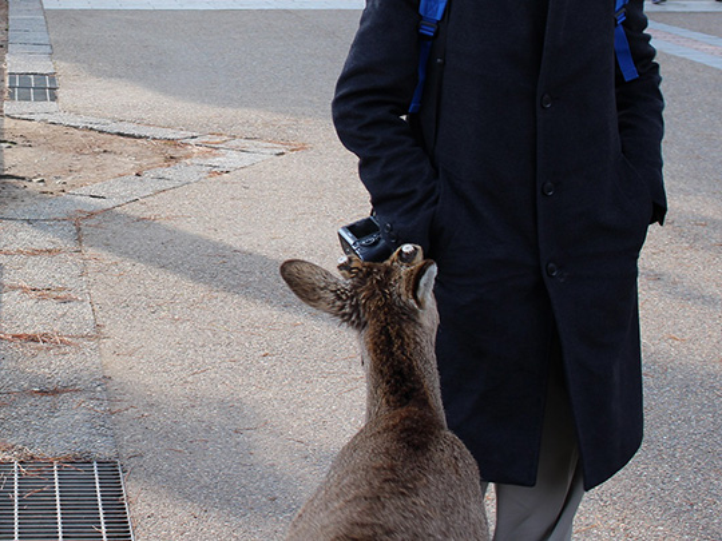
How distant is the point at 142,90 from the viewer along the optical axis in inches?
388

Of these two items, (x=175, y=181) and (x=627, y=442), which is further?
(x=175, y=181)

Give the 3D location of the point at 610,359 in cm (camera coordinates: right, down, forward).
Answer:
(68, 25, 276)

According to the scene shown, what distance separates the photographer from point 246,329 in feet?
16.7

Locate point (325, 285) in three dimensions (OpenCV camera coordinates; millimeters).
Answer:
(-84, 35, 2387)

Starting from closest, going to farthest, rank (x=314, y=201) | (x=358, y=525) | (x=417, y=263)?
1. (x=358, y=525)
2. (x=417, y=263)
3. (x=314, y=201)

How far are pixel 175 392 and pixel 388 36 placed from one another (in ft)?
7.86

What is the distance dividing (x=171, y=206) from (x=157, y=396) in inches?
101

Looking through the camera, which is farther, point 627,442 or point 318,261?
point 318,261

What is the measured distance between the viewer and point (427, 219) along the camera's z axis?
8.46 feet

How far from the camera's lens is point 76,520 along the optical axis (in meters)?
3.63

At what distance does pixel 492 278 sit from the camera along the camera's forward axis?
263 centimetres

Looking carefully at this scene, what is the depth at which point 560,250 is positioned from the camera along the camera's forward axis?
262cm

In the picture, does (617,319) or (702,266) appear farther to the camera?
(702,266)

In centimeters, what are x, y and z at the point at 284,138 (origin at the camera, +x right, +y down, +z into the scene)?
(-65, -112, 854)

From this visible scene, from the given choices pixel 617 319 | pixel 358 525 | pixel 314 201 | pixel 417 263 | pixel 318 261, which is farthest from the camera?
pixel 314 201

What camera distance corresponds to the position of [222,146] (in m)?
8.21

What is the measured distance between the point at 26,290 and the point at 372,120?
3.28 m

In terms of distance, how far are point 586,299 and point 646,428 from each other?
75.2 inches

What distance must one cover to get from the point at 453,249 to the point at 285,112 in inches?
275

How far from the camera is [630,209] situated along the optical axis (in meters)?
2.71

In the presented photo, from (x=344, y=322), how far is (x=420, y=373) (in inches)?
8.7

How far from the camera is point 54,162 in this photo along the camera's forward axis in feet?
24.9
